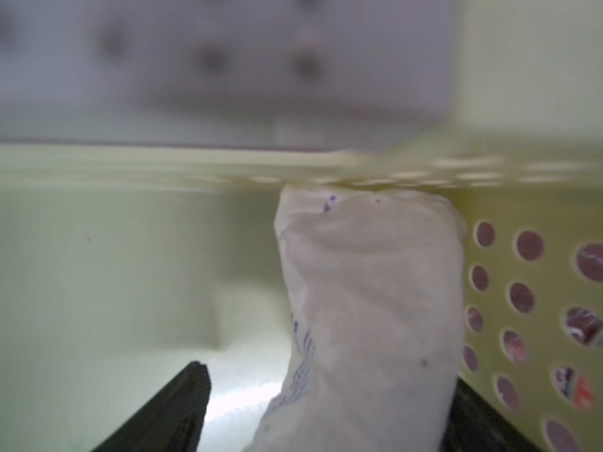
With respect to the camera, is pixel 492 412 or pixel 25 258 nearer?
pixel 492 412

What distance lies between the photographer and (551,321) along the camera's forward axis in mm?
63

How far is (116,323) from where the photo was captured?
10.1 centimetres

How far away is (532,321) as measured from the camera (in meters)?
0.069

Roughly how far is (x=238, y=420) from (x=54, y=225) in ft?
0.329

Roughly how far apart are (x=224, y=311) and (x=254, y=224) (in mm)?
35

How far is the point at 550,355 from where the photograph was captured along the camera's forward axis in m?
0.063

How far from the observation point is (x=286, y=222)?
0.233 ft

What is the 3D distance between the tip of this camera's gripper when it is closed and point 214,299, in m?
0.047

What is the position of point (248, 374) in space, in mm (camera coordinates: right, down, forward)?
(-22, 58, 107)

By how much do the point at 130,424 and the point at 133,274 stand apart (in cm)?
4.7

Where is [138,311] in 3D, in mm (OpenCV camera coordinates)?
(-62, 31, 101)

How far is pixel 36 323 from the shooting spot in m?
0.100

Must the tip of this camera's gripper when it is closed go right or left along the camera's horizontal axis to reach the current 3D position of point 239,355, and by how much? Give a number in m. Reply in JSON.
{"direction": "left", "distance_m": 0.031}

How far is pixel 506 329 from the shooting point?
0.076 metres

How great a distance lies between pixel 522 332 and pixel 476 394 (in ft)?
0.073

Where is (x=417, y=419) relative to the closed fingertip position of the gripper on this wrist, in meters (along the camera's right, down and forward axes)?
(0.021, -0.009, -0.037)

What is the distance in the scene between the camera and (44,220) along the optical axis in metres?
0.094

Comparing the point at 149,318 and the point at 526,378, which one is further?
the point at 149,318

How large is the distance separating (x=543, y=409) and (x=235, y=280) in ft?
0.334

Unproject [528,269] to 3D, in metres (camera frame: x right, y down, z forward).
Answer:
(0.064, 0.012, 0.068)

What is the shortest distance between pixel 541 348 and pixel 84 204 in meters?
0.149

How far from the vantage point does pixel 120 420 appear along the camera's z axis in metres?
0.108

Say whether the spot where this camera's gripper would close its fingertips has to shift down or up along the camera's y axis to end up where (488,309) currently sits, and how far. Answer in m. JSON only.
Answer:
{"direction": "up", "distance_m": 0.025}

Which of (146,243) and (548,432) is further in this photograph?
(146,243)
